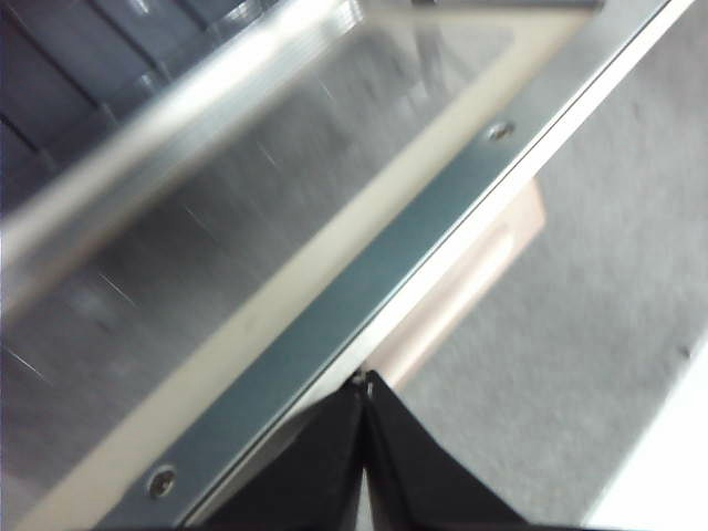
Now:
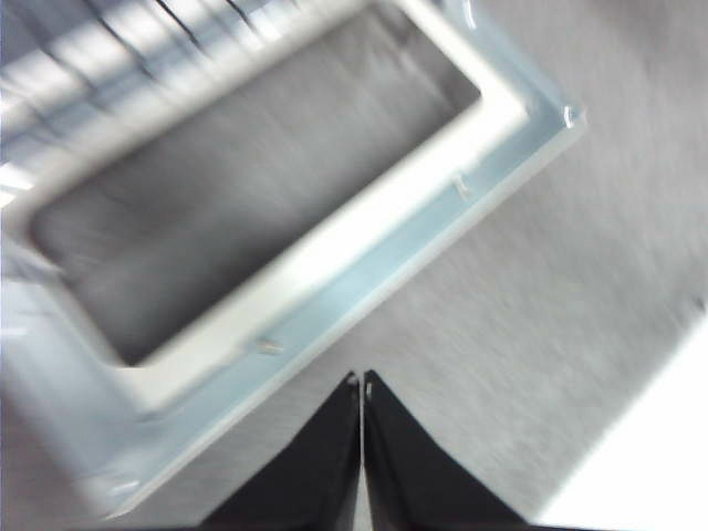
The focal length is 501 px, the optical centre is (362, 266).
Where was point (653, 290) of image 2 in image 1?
[643, 346]
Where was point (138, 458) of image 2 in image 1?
out of view
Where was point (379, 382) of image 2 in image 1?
on the gripper
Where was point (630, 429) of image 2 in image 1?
[623, 484]
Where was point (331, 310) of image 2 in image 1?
hidden
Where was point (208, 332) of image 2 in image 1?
hidden
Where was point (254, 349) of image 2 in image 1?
hidden
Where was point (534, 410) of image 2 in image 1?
[540, 479]
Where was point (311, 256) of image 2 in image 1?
hidden
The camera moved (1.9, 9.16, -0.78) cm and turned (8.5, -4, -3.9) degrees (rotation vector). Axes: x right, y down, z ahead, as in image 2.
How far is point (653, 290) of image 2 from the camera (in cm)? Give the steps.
Same point in image 1: (643, 346)
Lens distortion: small
Without the rotation = (643, 346) rotated by (-8.5, 4, 3.9) degrees = (694, 452)
Parallax in y = 452 − 290 = 162 px
Pixels from centre = 452 − 266 = 186 px
Depth = (focal length × move down − pixels from centre × move ahead) ÷ parallax = (501 × 9.16 − 186 × (-0.78)) ÷ 162 = (4589.16 − (-145.08)) ÷ 162 = 4734.24 ÷ 162 = 29.2 cm
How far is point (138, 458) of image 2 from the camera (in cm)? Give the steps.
Same point in image 1: out of view, so can't triangulate
Depth by eye ≈ 19.2 cm
